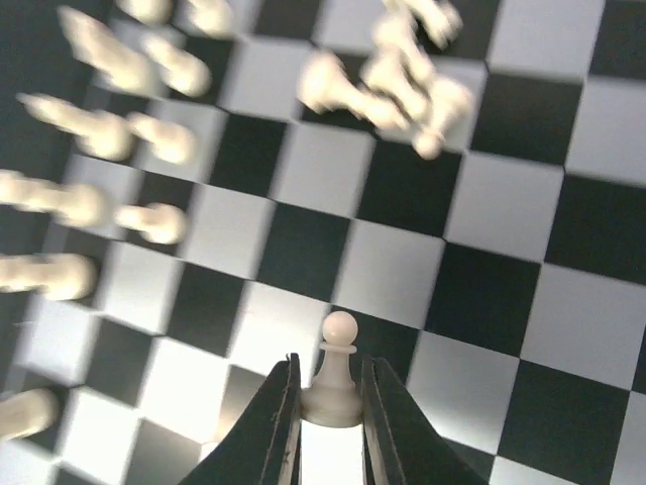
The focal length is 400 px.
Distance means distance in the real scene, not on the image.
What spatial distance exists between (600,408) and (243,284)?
0.403ft

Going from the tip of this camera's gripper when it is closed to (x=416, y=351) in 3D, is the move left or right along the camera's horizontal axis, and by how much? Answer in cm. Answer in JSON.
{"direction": "right", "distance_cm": 3.0}

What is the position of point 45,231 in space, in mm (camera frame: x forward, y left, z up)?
(176, 123, 5)

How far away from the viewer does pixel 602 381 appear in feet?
0.39

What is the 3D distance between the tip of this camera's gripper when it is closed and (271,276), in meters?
0.06

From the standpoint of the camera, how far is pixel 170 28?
0.17 meters

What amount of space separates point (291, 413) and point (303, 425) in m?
0.08

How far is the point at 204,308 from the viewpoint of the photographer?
152mm

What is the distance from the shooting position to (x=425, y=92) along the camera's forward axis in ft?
0.45

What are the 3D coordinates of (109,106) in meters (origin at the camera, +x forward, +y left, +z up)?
(0.174, 0.093, 0.061)

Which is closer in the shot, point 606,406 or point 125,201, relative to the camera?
point 606,406

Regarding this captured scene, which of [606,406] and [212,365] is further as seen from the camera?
[212,365]

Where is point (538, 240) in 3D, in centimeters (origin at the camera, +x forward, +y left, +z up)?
(12.8, -7.1, 0.1)

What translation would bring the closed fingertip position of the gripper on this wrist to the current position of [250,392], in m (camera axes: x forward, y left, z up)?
(0.049, 0.028, -0.021)

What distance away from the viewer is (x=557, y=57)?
0.13 meters

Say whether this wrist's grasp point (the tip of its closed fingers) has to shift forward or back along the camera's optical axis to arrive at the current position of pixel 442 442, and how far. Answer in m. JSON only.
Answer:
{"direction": "back", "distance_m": 0.039}

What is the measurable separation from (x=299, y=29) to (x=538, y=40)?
87 mm

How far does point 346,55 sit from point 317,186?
52mm

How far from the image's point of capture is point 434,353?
0.431ft

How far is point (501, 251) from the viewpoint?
130mm

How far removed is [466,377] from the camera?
0.13m

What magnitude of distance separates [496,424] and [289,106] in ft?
0.44

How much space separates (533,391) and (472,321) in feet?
0.09

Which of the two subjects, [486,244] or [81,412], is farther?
[81,412]

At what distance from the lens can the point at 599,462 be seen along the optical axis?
11.7cm
